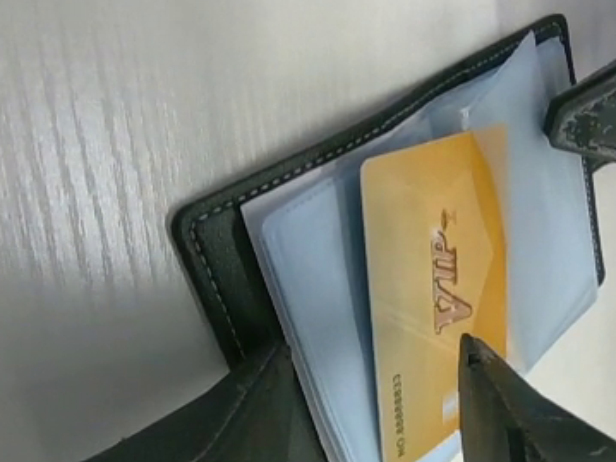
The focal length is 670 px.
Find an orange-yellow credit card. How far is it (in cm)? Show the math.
Location: (434, 234)
Edge pixels: (432, 142), (437, 444)
Size in the image = √((437 - 432)² + (444 - 142)²) = 302 px
Real size ≈ 8.4 cm
Distance = focal length · real size / size in the image = 670 · 8.4 / 302 = 18.6 cm
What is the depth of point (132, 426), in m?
0.135
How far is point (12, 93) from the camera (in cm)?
11.2
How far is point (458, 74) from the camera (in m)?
0.192
